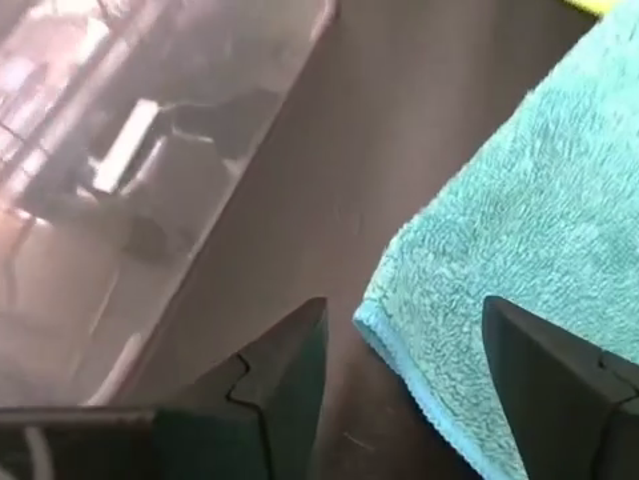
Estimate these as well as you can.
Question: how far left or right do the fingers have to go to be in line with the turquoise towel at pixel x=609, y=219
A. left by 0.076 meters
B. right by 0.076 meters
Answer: B. right by 0.076 meters

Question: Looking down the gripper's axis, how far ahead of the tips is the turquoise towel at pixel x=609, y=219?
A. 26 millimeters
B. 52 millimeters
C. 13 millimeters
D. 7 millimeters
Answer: B. 52 millimeters

